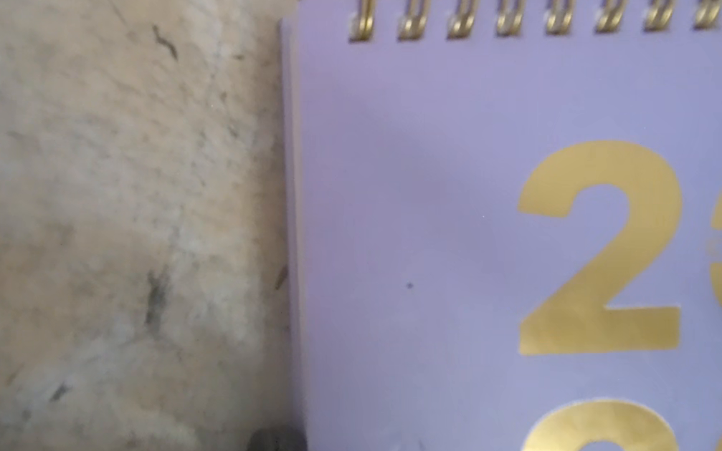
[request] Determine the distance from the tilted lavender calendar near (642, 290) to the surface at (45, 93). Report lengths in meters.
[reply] approximately 0.106 m
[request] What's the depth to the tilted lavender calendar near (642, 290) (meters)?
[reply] approximately 0.096 m
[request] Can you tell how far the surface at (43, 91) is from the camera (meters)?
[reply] approximately 0.067 m
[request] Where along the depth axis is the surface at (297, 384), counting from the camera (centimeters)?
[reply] approximately 9.6 cm
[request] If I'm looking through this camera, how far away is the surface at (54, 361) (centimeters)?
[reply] approximately 7.3 cm
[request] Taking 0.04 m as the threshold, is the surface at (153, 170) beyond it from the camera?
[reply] yes
